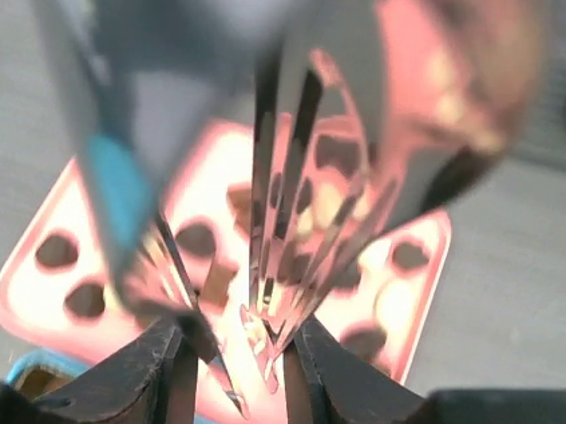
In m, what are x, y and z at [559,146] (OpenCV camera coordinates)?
(0.231, -0.054, 0.455)

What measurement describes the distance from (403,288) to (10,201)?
12.71 inches

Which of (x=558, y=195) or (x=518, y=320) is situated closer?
(x=518, y=320)

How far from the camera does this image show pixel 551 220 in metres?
0.430

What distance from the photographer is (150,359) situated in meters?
0.093

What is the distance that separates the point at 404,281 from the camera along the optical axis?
0.398 m

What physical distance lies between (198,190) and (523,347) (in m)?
0.274

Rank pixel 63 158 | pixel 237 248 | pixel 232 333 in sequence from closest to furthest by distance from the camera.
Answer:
pixel 232 333 < pixel 237 248 < pixel 63 158

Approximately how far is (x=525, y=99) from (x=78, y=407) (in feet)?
1.595

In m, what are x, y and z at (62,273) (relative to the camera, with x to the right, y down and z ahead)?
(-0.171, 0.047, 0.392)

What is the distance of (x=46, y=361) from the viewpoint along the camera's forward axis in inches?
12.43

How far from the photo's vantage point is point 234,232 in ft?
1.355

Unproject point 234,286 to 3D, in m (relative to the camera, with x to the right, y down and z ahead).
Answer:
(-0.036, 0.056, 0.387)

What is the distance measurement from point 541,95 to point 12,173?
18.08 inches

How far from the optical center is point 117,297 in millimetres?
379

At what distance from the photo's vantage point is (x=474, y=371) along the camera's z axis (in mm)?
377

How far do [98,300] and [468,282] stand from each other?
0.280 meters

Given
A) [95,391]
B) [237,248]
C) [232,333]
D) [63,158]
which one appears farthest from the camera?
[63,158]

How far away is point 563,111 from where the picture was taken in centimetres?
46.9

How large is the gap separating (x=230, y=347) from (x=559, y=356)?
239 mm

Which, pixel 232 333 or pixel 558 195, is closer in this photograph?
pixel 232 333

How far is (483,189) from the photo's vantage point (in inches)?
17.31

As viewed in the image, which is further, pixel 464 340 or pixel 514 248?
pixel 514 248
